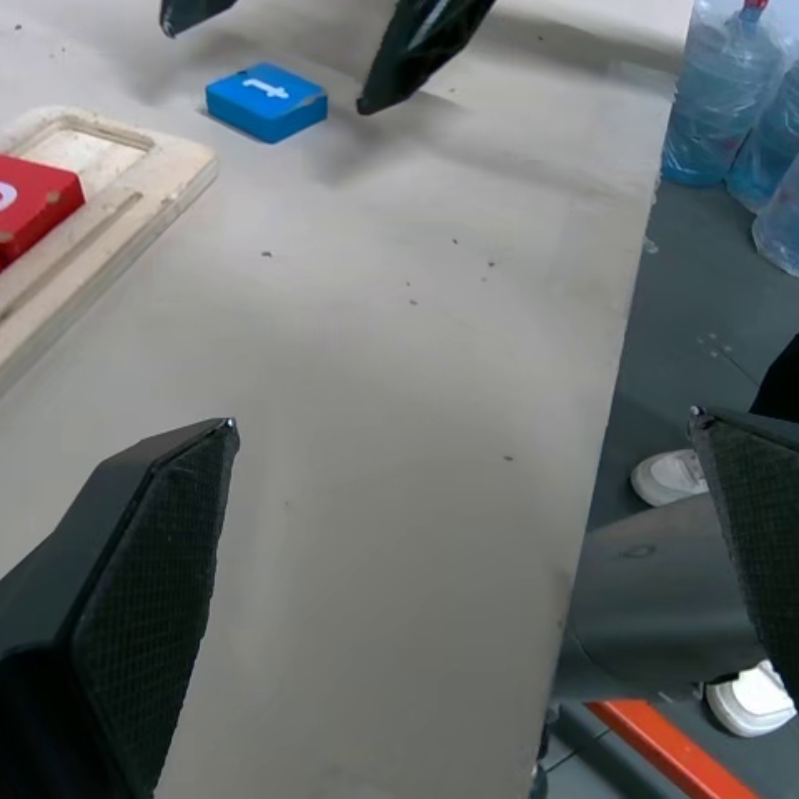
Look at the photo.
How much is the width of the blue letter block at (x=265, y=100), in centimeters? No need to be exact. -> 3 centimeters.
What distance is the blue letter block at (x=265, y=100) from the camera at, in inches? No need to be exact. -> 9 inches.
